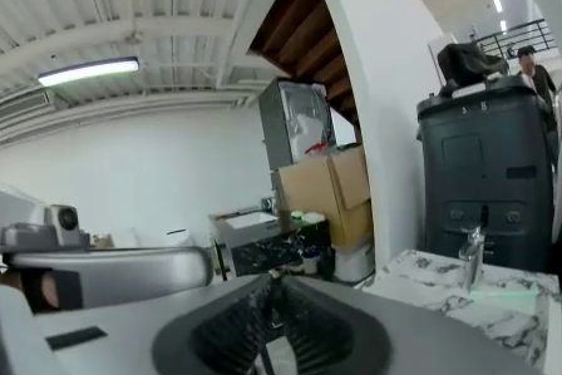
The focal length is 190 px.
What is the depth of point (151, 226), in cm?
256.6
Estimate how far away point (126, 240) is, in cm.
226.0
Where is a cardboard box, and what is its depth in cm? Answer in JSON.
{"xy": [331, 186], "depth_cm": 86.1}
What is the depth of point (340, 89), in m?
2.250
